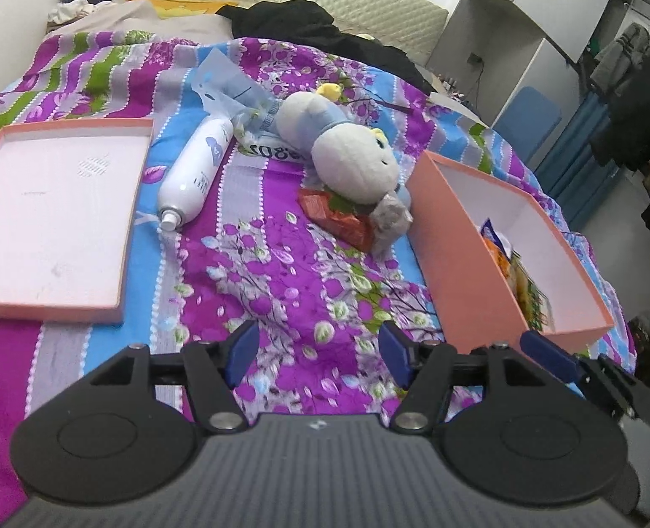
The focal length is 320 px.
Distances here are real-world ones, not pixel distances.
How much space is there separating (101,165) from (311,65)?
1.528ft

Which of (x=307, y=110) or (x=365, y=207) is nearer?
(x=307, y=110)

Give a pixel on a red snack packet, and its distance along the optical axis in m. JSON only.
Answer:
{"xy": [341, 219], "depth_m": 0.421}

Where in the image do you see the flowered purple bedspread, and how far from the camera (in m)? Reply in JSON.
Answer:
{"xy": [278, 284], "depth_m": 0.346}

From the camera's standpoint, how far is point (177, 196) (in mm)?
322

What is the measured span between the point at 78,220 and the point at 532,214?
0.791m

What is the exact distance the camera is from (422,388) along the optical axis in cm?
7.5

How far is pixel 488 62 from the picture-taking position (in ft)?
5.495

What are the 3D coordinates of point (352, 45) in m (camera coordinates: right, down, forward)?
(0.081, -0.620, 0.740)

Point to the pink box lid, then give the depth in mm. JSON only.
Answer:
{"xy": [55, 208], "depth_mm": 283}

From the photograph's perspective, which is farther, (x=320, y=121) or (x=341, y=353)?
(x=320, y=121)

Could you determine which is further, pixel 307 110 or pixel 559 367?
pixel 307 110

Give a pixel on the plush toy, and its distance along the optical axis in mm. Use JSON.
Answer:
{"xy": [350, 162], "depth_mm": 407}

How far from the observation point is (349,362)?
0.300 meters

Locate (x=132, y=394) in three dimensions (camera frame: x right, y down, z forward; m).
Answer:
(-0.046, 0.032, 0.061)

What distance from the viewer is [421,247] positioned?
45.9 centimetres

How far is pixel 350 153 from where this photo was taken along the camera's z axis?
40.5 centimetres

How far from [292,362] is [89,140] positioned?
0.462 metres

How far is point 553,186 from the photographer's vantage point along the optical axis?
6.501 ft

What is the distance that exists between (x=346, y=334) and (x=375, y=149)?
10.18 inches

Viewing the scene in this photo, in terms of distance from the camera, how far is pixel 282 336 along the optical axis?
303 millimetres

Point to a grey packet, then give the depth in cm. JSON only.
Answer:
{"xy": [390, 214], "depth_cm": 41.1}

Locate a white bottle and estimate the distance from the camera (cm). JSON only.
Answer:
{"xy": [196, 172], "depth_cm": 34.7}
